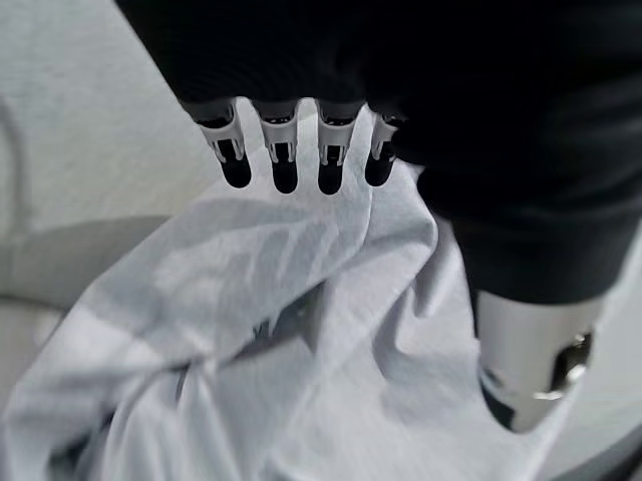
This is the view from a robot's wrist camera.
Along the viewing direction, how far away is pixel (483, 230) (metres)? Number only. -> 0.066
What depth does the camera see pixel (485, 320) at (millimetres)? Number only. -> 80
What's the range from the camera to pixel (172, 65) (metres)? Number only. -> 0.073
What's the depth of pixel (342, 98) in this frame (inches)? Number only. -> 3.3
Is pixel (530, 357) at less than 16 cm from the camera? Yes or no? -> Yes.
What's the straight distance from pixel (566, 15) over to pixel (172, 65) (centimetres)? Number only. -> 7.6
